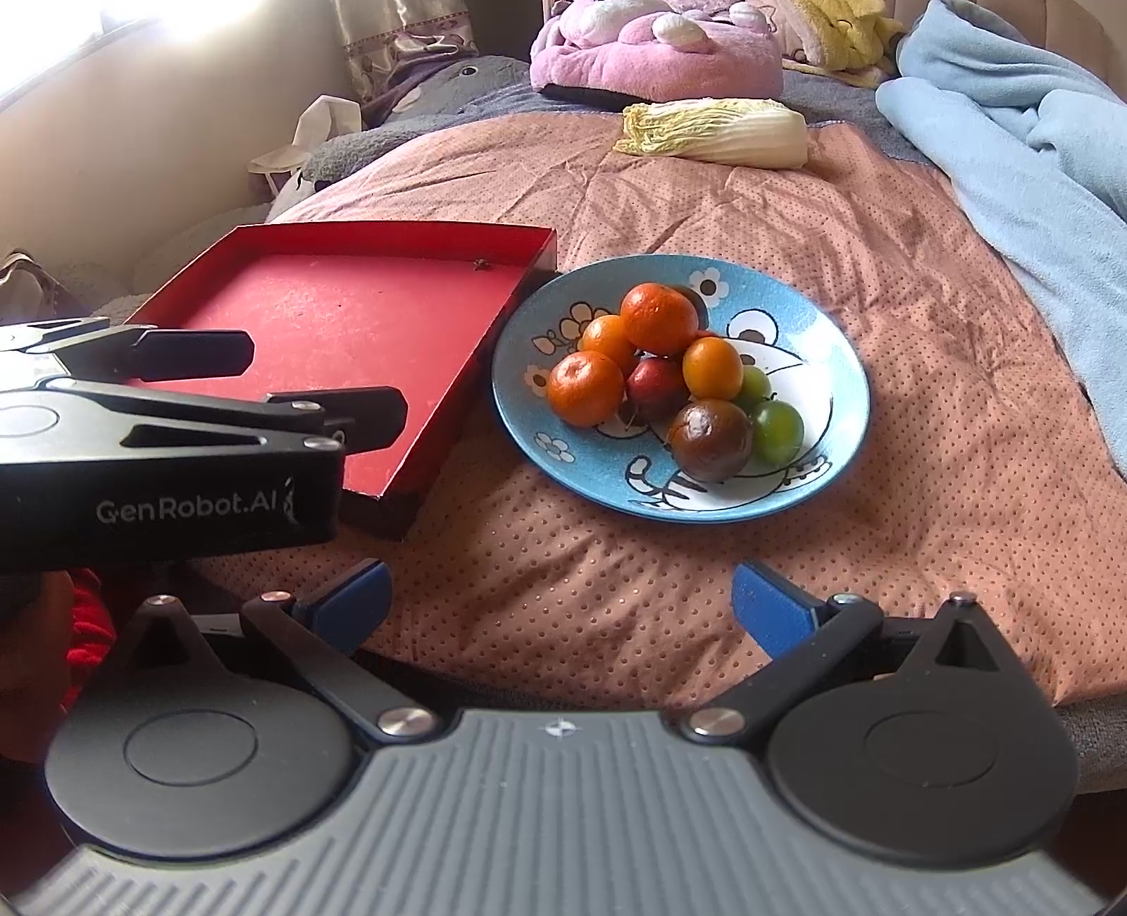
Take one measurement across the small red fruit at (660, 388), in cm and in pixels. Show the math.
True size ≈ 3.0 cm
Edges: (627, 399), (684, 381)
Size in pixels = sqrt((684 - 627)^2 + (399 - 381)^2) = 60 px
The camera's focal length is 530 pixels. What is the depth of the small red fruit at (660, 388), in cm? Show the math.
Depth = focal length * true size / size in pixels = 530 * 3.0 / 60 = 26.5 cm
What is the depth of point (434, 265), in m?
0.382
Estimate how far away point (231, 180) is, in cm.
110.8
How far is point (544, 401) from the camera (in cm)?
28.3
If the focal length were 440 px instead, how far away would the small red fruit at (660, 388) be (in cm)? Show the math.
Depth = focal length * true size / size in pixels = 440 * 3.0 / 60 = 22.0 cm
